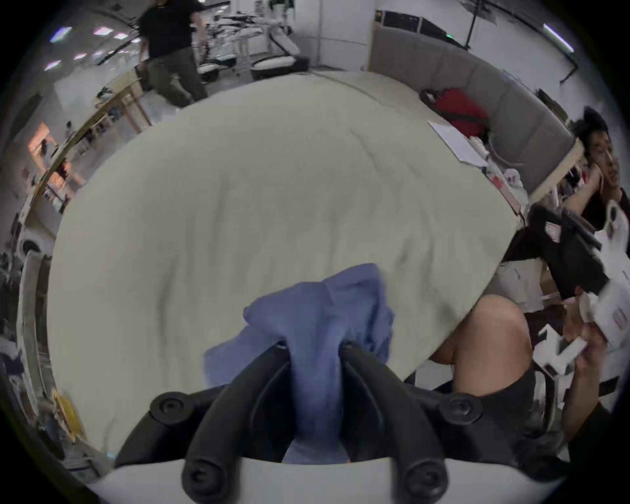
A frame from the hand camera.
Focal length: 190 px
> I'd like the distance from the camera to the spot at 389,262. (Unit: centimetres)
Along the camera's viewing axis, the spot at 389,262 is 26.3 centimetres out.
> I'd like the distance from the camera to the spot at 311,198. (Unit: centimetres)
Along the camera's viewing axis, the spot at 311,198 is 30.8 centimetres out.
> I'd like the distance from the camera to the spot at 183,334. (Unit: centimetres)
Along the camera's viewing axis, the spot at 183,334 is 20.8 centimetres out.
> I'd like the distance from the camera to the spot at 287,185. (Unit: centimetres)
Along the camera's viewing axis, the spot at 287,185 is 31.9 centimetres out.
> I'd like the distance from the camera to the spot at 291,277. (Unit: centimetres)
Along the camera's viewing axis, the spot at 291,277 is 25.1 centimetres out.
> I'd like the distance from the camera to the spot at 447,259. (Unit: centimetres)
Along the camera's viewing axis, the spot at 447,259 is 26.8 centimetres out.
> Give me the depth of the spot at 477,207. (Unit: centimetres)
The spot at 477,207 has a depth from the camera of 33.1 centimetres.
